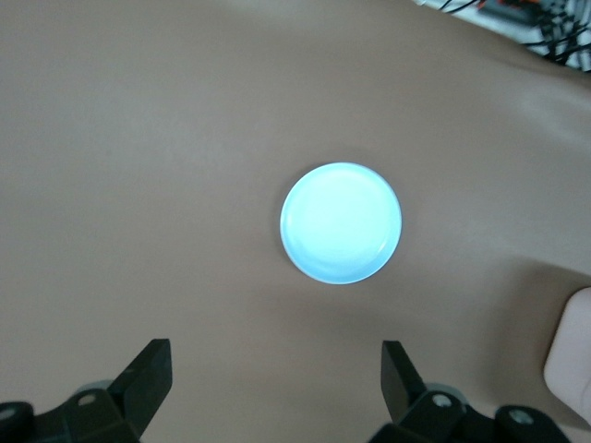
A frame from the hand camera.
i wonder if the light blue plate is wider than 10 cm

Yes

